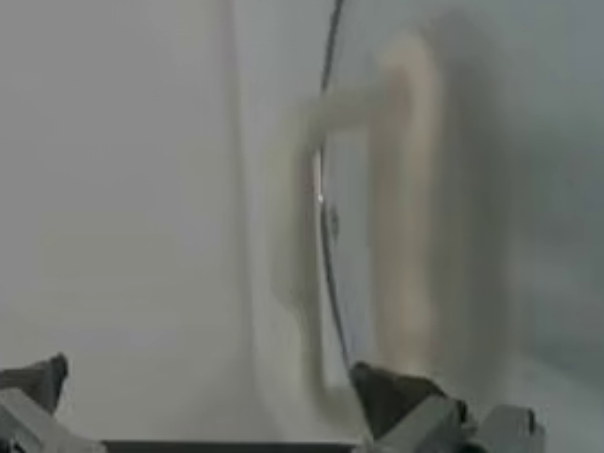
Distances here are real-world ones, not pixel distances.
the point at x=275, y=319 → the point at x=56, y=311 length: 0.187 meters
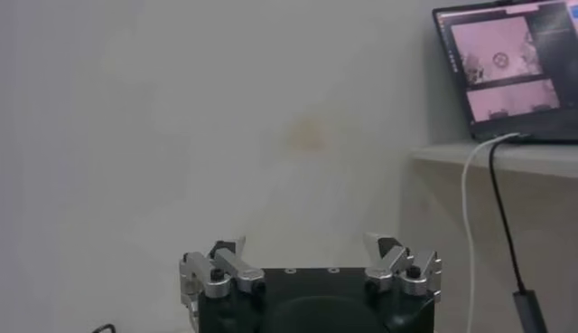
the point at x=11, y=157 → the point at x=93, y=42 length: 0.247 meters
